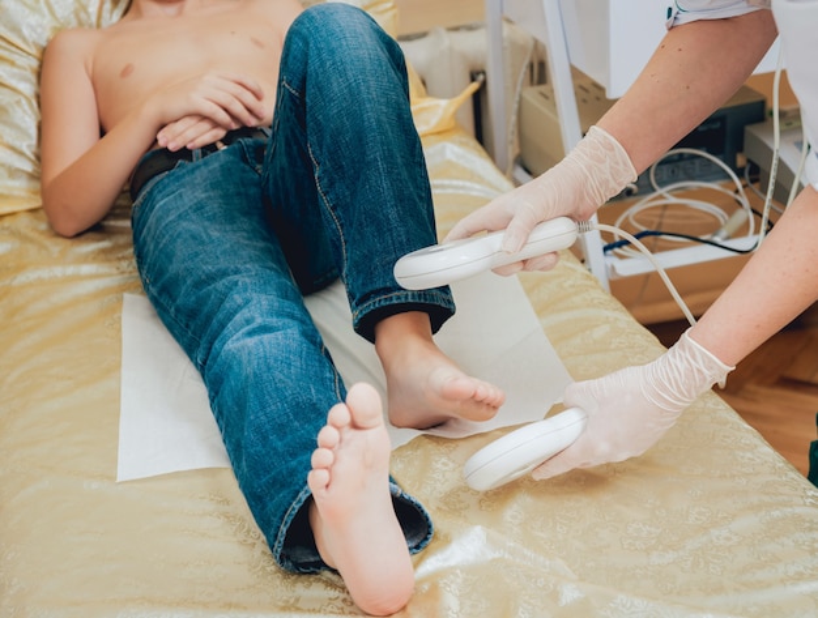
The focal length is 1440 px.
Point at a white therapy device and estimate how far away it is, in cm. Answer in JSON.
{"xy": [478, 255], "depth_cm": 126.3}
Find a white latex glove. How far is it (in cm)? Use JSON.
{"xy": [634, 405], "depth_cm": 121.0}
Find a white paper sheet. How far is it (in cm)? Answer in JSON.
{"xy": [465, 336], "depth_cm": 147.8}
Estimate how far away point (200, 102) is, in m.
1.603
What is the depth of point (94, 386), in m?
1.446
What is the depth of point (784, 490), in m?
1.240
